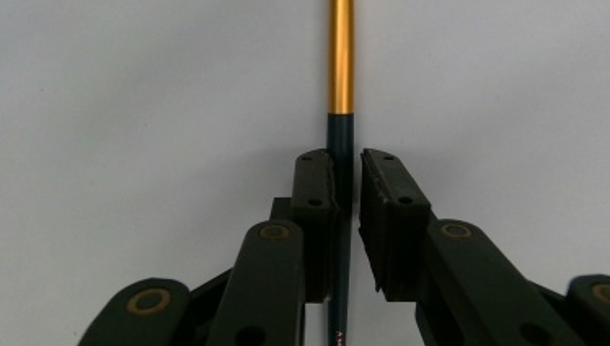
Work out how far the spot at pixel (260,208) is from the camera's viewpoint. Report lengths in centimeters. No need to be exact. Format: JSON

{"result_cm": 11}

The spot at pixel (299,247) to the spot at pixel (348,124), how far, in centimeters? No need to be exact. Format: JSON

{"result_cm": 4}

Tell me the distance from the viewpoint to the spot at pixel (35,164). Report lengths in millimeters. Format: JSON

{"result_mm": 107}

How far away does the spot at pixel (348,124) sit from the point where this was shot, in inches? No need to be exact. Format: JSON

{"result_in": 4}

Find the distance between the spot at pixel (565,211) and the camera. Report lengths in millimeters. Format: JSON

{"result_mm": 112}

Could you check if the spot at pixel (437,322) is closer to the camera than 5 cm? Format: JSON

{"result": false}

